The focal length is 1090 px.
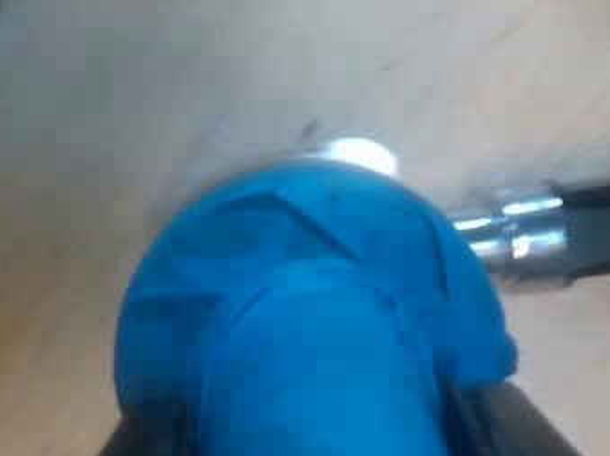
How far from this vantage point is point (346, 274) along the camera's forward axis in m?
0.124

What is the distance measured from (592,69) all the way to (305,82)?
0.238 feet

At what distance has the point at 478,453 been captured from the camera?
0.099 metres

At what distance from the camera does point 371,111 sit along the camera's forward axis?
26.6cm

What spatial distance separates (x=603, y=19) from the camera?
277mm

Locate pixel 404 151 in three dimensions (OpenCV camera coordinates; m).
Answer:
(0.024, -0.019, 0.267)

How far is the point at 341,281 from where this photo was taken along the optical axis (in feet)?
0.401

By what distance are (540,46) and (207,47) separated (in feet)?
0.271

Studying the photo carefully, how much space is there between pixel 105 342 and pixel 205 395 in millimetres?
147

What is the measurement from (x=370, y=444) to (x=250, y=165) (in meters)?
0.173

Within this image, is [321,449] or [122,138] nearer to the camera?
[321,449]

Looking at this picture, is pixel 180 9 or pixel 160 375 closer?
pixel 160 375

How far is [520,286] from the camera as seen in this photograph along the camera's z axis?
0.884ft

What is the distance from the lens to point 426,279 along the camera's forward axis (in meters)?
0.129

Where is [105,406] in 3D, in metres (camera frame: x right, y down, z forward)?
(-0.046, 0.041, 0.252)

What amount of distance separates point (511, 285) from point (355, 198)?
0.478 ft

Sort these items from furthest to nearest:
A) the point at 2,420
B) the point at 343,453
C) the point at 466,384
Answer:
the point at 2,420 > the point at 466,384 > the point at 343,453

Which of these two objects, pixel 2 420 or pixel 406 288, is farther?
pixel 2 420

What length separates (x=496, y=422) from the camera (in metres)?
0.106

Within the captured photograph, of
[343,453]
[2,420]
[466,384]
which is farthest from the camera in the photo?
[2,420]

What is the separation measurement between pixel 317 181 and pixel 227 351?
0.089ft

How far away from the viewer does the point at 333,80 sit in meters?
0.265

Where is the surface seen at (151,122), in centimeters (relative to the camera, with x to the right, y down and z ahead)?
(-3.6, -2.5, 25.8)
